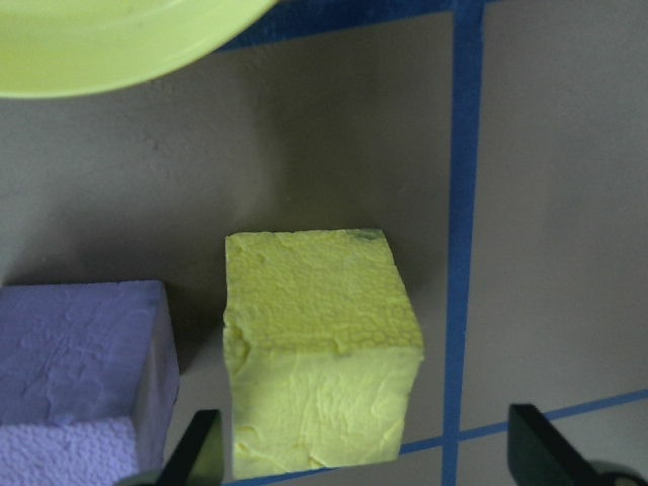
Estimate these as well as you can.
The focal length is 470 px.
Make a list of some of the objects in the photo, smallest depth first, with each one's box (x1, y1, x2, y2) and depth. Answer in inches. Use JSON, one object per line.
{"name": "yellow plate", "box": [0, 0, 276, 97], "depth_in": 4.8}
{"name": "yellow block", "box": [224, 230, 423, 479], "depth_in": 5.2}
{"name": "purple block", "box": [0, 281, 179, 486], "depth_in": 5.6}

